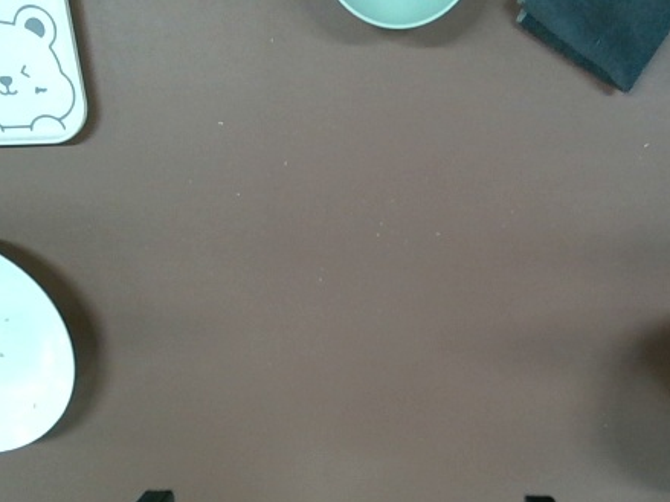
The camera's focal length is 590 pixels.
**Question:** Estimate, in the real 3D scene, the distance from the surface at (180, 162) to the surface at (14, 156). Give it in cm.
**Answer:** 15.3 cm

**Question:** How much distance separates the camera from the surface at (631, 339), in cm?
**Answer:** 53.9 cm

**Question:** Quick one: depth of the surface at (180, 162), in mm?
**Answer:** 552 mm

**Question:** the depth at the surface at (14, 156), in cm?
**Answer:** 56.9 cm

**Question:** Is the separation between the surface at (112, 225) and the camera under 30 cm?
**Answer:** no

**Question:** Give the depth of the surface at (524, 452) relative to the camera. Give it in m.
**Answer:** 0.581 m

